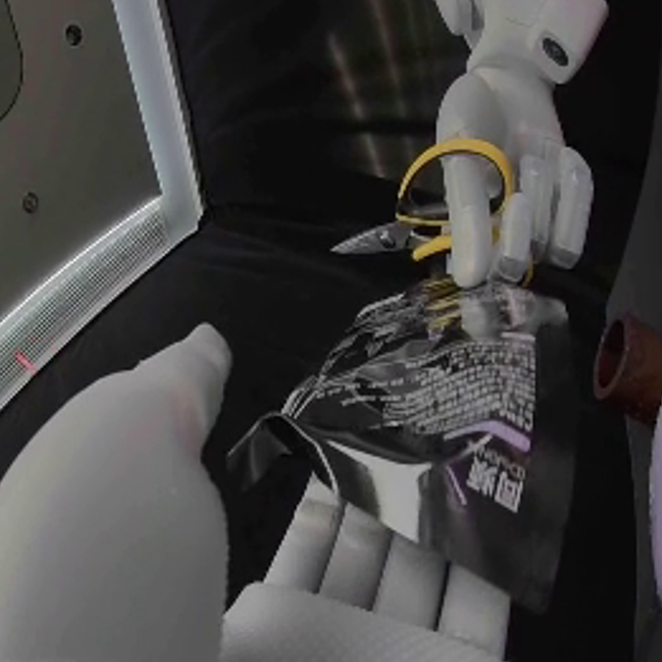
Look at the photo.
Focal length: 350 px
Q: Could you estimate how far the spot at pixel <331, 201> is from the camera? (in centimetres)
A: Maybe 140.0 cm.
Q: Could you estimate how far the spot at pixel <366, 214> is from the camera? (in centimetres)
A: Maybe 136.4 cm.
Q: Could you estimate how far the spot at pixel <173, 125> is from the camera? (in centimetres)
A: Maybe 135.7 cm.
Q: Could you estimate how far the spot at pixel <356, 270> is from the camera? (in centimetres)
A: Maybe 127.3 cm.
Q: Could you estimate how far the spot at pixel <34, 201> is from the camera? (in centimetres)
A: Maybe 90.7 cm.
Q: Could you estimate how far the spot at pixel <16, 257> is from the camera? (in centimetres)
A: Maybe 88.0 cm.
